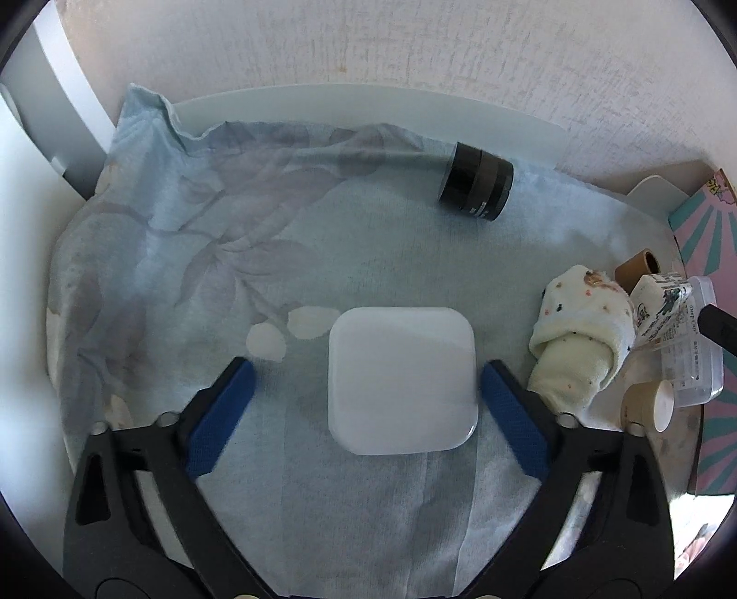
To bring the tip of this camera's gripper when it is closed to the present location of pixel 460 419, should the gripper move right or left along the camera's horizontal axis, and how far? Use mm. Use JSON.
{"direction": "right", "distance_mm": 34}

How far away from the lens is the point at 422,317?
101mm

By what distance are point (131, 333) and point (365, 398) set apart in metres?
0.116

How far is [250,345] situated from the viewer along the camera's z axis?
4.01 inches

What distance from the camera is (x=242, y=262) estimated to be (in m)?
0.114

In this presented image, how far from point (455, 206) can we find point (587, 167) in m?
0.120

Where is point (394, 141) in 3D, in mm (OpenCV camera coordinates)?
(15, -88, 143)

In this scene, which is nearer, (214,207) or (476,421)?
(476,421)

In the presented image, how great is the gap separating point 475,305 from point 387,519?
3.66 inches

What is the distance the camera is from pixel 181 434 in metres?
0.059

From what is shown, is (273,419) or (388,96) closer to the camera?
(273,419)

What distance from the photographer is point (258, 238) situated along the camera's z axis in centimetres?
11.8

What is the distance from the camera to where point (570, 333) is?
0.291ft

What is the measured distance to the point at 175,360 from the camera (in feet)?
0.320

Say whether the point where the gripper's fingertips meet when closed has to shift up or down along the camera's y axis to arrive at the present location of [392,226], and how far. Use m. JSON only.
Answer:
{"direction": "up", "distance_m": 0.066}

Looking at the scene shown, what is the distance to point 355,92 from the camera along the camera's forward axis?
0.130 metres

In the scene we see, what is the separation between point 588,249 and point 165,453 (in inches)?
8.27

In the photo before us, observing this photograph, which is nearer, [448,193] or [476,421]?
[476,421]

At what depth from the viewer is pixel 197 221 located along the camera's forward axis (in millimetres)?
121

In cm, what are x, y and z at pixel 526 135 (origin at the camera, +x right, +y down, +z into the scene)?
(9.8, -9.9, 13.2)

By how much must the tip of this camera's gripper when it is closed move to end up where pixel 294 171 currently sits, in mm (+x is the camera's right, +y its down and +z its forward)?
(-38, -100, 3)

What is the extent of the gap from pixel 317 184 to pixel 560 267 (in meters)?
0.132

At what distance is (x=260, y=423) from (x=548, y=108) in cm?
21.5

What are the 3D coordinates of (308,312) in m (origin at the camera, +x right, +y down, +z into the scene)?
(-0.023, 0.006, 0.107)

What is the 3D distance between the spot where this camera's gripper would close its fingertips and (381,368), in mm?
38
